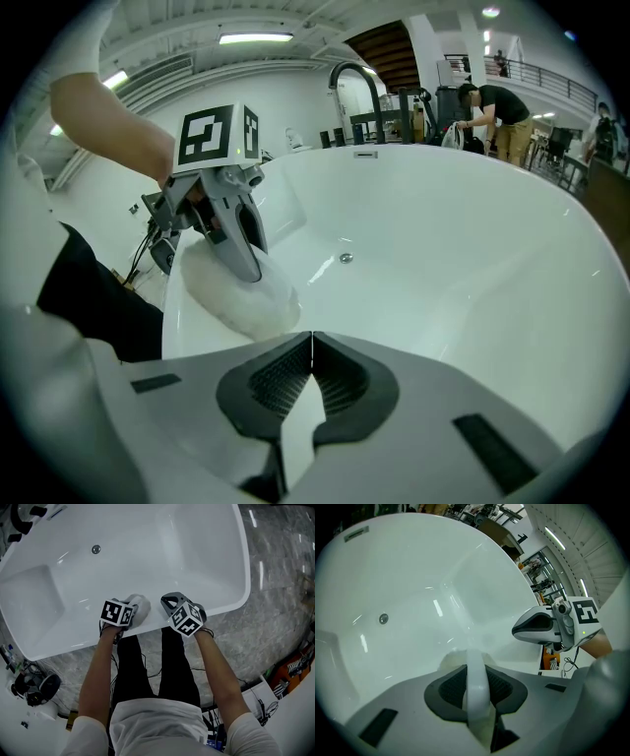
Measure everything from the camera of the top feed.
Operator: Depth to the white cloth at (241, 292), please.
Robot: 15.7 centimeters
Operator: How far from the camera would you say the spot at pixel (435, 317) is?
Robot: 40.0 centimeters
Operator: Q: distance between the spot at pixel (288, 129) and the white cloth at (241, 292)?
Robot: 405.8 centimeters
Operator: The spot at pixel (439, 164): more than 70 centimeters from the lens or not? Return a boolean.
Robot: False
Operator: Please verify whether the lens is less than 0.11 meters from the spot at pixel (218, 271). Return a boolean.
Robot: False
